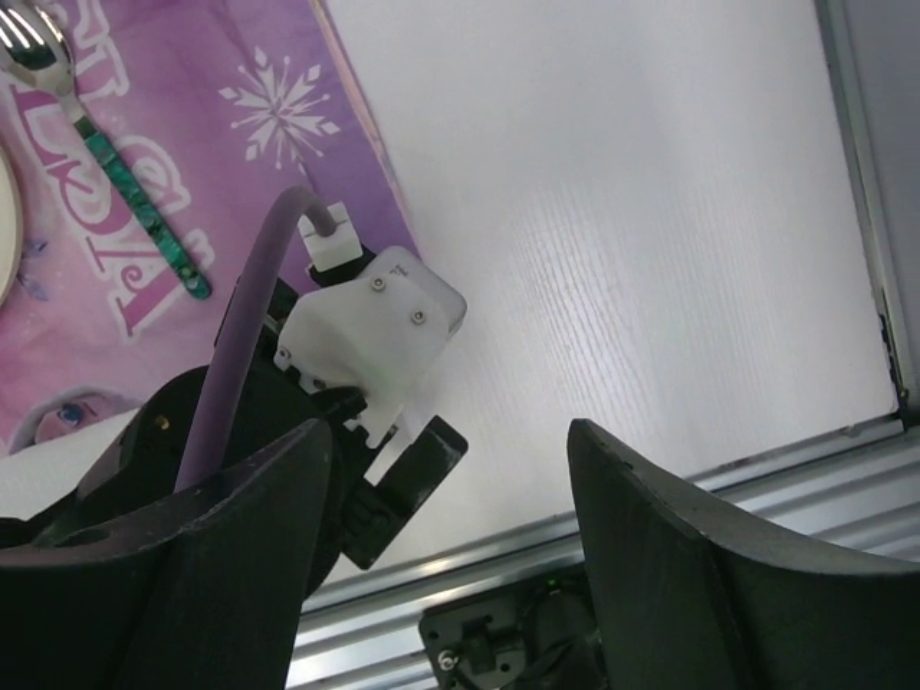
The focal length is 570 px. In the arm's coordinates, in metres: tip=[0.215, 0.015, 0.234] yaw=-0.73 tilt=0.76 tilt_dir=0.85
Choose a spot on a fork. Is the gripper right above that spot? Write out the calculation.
Fork: at (36, 58)
Going straight down, the gripper lands at: (454, 341)
Gap right in the image ≈ -0.248 m
Gap up in the image ≈ 0.169 m
Image right, in the arm's axes = (cos(yaw), sin(yaw)) = (cos(-0.73), sin(-0.73)) = (0.745, -0.667)
Image up, in the arm's axes = (-sin(yaw), cos(yaw)) = (0.667, 0.745)
Move = gap right × image right + gap up × image up = -0.248 × (0.745, -0.667) + 0.169 × (0.667, 0.745) = (-0.072, 0.291) m
New position = tip + move = (0.215, 0.015) + (-0.072, 0.291) = (0.143, 0.306) m
Length of the move = √((-0.072)² + 0.291²) = 0.300 m
Lined up (within 0.02 m)? 0.300 ≥ 0.02, so no
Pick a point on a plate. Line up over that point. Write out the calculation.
Plate: at (10, 219)
Going straight down, the gripper lands at: (454, 341)
Gap right in the image ≈ -0.273 m
Gap up in the image ≈ 0.076 m
Image right, in the arm's axes = (cos(yaw), sin(yaw)) = (cos(-0.73), sin(-0.73)) = (0.745, -0.667)
Image up, in the arm's axes = (-sin(yaw), cos(yaw)) = (0.667, 0.745)
Move = gap right × image right + gap up × image up = -0.273 × (0.745, -0.667) + 0.076 × (0.667, 0.745) = (-0.153, 0.239) m
New position = tip + move = (0.215, 0.015) + (-0.153, 0.239) = (0.062, 0.254) m
Length of the move = √((-0.153)² + 0.239²) = 0.284 m
Lined up before moving (within 0.02 m)? 0.284 ≥ 0.02, so no
